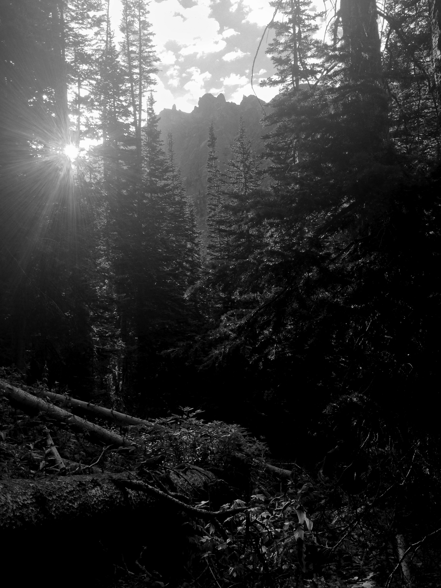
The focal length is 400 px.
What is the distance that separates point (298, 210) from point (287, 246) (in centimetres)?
76

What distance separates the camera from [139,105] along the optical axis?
3128 cm

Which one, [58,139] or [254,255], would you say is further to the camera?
[58,139]

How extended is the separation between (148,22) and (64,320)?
31.6m

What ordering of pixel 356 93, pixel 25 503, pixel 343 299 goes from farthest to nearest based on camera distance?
1. pixel 356 93
2. pixel 343 299
3. pixel 25 503

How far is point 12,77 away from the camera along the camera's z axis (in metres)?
11.8

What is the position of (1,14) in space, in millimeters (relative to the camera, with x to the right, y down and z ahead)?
(-6256, -7985, 11438)

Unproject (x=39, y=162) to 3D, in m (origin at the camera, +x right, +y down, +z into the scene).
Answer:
(-5.29, -3.85, 11.72)

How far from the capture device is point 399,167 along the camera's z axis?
4.52 meters

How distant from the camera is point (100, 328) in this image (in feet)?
41.9

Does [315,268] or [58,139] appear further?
[58,139]

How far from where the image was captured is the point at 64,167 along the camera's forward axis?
12594 mm

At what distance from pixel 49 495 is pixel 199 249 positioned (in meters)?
24.7

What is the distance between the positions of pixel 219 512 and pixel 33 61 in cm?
1362

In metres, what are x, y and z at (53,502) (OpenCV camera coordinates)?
(-1.36, 1.70, 3.25)

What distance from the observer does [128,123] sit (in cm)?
2484

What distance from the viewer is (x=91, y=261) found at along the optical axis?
40.5 feet

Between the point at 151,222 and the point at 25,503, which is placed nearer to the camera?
the point at 25,503

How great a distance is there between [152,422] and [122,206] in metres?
15.1

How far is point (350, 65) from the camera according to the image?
614 centimetres

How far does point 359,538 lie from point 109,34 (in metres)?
35.8

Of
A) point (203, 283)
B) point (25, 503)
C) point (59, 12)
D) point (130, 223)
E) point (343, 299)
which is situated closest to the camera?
point (25, 503)

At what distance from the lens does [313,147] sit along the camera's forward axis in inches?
237
